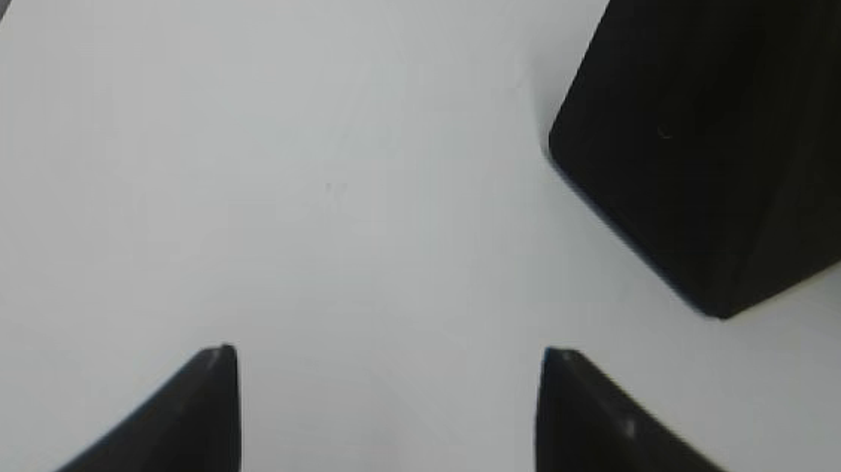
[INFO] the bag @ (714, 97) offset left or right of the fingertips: Right by 6.7 in
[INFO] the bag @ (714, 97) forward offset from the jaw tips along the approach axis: 10.7 in
